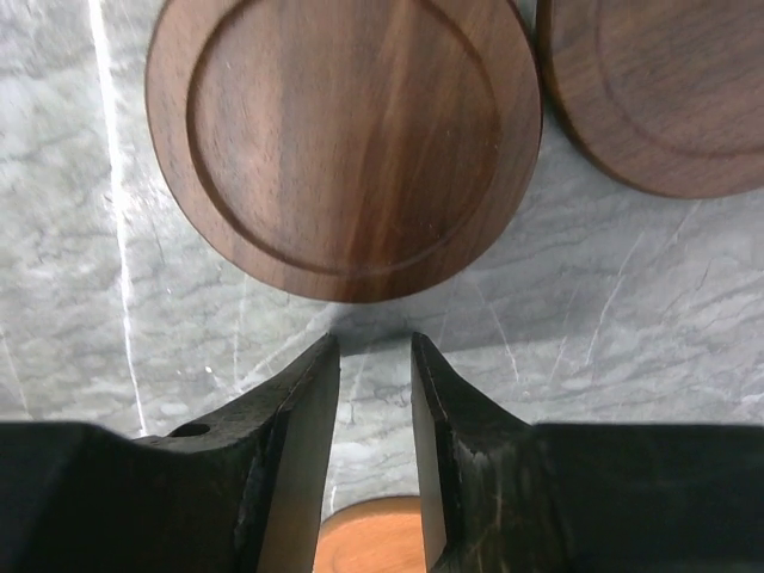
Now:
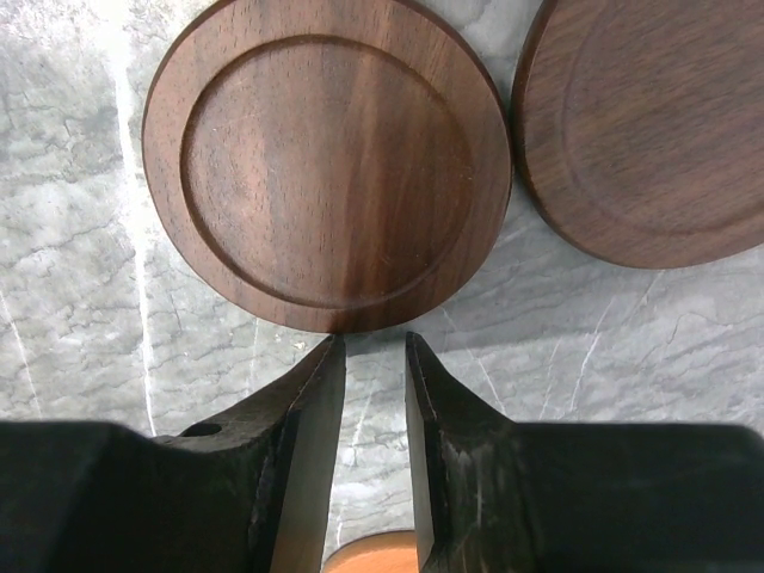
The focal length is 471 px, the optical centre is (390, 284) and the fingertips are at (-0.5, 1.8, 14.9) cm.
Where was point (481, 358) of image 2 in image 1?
[493, 302]
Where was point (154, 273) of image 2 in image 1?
[133, 194]
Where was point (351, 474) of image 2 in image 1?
[347, 432]
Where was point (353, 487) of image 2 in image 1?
[349, 447]
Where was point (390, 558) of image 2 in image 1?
[386, 524]
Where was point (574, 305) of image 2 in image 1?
[598, 242]
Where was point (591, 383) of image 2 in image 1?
[610, 334]
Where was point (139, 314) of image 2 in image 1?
[116, 243]
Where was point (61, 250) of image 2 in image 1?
[27, 163]
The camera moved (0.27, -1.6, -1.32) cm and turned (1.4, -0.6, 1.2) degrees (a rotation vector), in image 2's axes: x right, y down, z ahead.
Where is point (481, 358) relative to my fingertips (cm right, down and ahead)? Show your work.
Same point in image 1: (493, 302)
Lens distortion: small
Without the rotation = (493, 302) rotated by (-1.4, 0.6, -1.2) degrees = (499, 311)
Shift in y = 311 - 358 = -47 px
Pixels from centre = 311 - 284 = 27 px
Depth = (focal length * move down - pixels from centre * move ahead) / shift = (471 * (-1.6) - 27 * (-1.32)) / (-47) = (-753.6 - (-35.64)) / (-47) = -717.96 / (-47) = 15.3 cm
Right of the camera = (x - centre x) * depth / focal length = (481 - 390) * 15.3 / 471 = 3.0 cm
Down from the camera = (y - centre y) * depth / focal length = (358 - 284) * 15.3 / 471 = 2.4 cm
From the fingertips = (right, down, depth) - fingertips = (3.0, 2.4, 15.3) - (-0.5, 1.8, 14.9) = (3.5, 0.6, 0.4) cm
If I closed now, would that point be between the fingertips? maybe
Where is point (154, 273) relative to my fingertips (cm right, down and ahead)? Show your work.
Same point in image 1: (133, 194)
Lens distortion: small
Without the rotation = (133, 194) rotated by (-1.4, 0.6, -1.2) degrees = (139, 212)
Shift in y = 212 - 273 = -61 px
Pixels from centre = 212 - 284 = -72 px
Depth = (focal length * move down - pixels from centre * move ahead) / shift = (471 * (-1.6) - (-72) * (-1.32)) / (-61) = (-753.6 - 95.04) / (-61) = -848.64 / (-61) = 13.9 cm
Right of the camera = (x - centre x) * depth / focal length = (154 - 390) * 13.9 / 471 = -7.0 cm
Down from the camera = (y - centre y) * depth / focal length = (273 - 284) * 13.9 / 471 = -0.3 cm
From the fingertips = (right, down, depth) - fingertips = (-7.0, -0.3, 13.9) - (-0.5, 1.8, 14.9) = (-6.5, -2.1, -1.0) cm
If I closed now, would that point be between the fingertips? no
